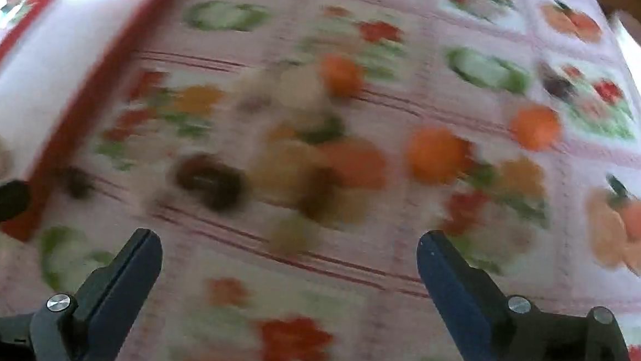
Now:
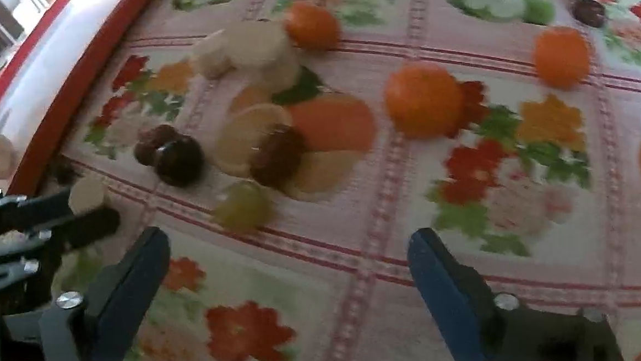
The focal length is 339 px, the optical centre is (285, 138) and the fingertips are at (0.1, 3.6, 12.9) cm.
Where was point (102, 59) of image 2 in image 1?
[114, 67]
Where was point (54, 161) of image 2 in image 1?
[62, 170]
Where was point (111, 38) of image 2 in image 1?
[124, 47]
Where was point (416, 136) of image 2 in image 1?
[422, 181]
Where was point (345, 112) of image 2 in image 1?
[364, 155]
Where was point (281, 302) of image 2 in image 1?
[320, 313]
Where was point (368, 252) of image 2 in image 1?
[388, 271]
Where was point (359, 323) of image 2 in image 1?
[387, 328]
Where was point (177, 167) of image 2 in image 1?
[220, 194]
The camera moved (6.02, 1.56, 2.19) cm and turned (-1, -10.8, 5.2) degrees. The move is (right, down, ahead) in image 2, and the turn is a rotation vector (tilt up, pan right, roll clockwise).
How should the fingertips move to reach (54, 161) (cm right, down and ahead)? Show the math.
Same point in image 1: (62, 170)
Lens distortion: too large to triangulate
Depth: about 20.9 cm
Right of the camera: about -17.2 cm
Down from the camera: about 1.7 cm
From the fingertips = (right, down, depth) - fingertips = (-17.2, 1.7, 20.9) - (0.1, 3.6, 12.9) = (-17.3, -1.9, 8.0) cm
Is that point where the fingertips would close? no
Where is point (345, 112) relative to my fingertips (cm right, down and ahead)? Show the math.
Same point in image 1: (364, 155)
Lens distortion: small
Corrected for the turn = (364, 155) rotated by (1, 10.8, -5.2) degrees = (436, 139)
Shift in x = 436 - 345 = 91 px
Pixels from centre = 436 - 285 = 151 px
Depth = (focal length * move right - pixels from centre * move ahead) / shift = (339 * 6.02 - 151 * 2.19) / 91 = (2040.78 - 330.69) / 91 = 1710.09 / 91 = 18.8 cm
Right of the camera = (x - centre x) * depth / focal length = (345 - 285) * 18.8 / 339 = 3.3 cm
Down from the camera = (y - centre y) * depth / focal length = (112 - 138) * 18.8 / 339 = -1.4 cm
From the fingertips = (right, down, depth) - fingertips = (3.3, -1.4, 18.8) - (0.1, 3.6, 12.9) = (3.2, -5.0, 5.9) cm
Is that point where the fingertips would close? no
